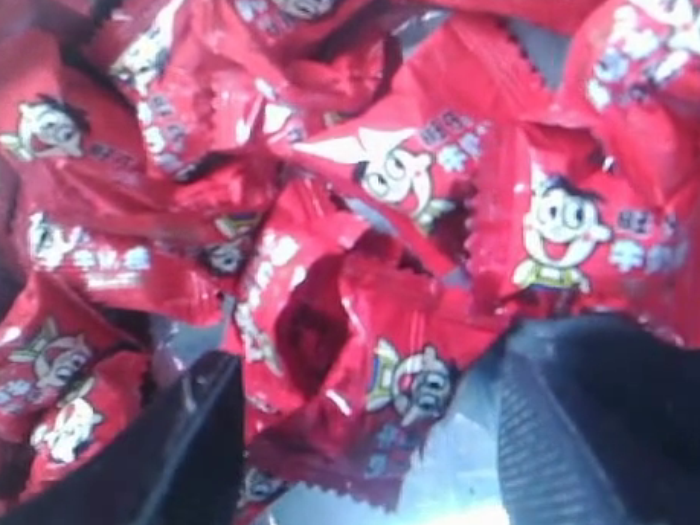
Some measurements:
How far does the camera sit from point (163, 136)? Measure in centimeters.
13.1 centimeters
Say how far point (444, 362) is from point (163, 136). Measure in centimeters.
6.2 centimeters
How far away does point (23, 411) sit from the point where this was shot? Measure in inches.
6.1 inches
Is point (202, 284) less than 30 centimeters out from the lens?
yes
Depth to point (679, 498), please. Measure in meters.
0.078 meters
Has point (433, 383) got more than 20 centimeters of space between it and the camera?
no
